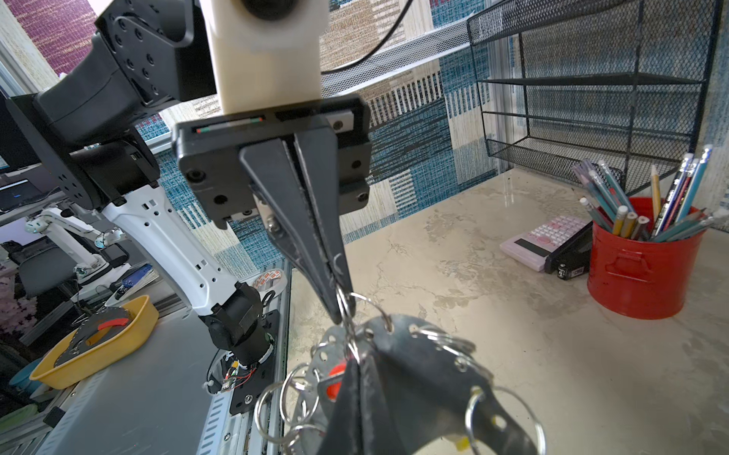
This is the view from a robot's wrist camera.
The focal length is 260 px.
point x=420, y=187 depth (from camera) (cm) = 79
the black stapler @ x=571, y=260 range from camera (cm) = 40
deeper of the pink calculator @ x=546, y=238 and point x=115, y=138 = pink calculator @ x=546, y=238
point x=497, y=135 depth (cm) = 75
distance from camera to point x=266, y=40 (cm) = 9
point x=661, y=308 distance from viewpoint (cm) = 31
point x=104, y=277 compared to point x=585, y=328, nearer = point x=585, y=328
